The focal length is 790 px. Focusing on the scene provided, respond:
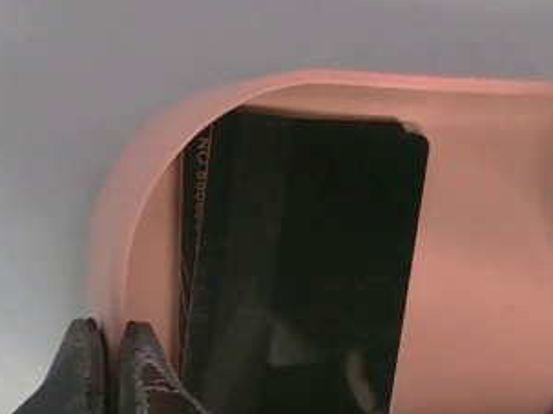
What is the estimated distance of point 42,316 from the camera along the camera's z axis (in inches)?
6.63

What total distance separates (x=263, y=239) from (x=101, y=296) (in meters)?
0.05

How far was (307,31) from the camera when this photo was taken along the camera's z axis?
7.91 inches

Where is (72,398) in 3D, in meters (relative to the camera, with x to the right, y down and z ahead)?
(-0.027, 0.025, 0.100)

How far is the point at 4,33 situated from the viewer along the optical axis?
161 millimetres

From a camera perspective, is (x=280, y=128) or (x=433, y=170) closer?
(x=280, y=128)

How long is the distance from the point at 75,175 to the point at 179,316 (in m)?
0.04

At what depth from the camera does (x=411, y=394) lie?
0.21 m

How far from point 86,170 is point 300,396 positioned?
7.2 cm

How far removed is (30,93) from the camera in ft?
0.54

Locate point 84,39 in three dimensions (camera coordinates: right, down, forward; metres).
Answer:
(-0.043, -0.037, 0.171)

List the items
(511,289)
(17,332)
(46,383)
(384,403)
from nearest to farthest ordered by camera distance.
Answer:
(46,383) → (17,332) → (384,403) → (511,289)

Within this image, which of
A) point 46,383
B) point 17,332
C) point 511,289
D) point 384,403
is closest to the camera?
point 46,383

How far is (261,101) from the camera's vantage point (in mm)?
170

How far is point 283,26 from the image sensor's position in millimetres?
197

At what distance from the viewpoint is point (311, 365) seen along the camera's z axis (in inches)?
7.29

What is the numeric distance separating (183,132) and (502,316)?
0.11 m

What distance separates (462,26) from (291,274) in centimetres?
9.1

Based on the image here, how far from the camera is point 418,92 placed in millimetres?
187

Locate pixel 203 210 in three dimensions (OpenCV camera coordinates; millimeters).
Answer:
(-16, 1, 170)

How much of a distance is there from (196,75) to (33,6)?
41 mm

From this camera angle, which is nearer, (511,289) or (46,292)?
(46,292)

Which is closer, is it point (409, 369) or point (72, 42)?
point (72, 42)
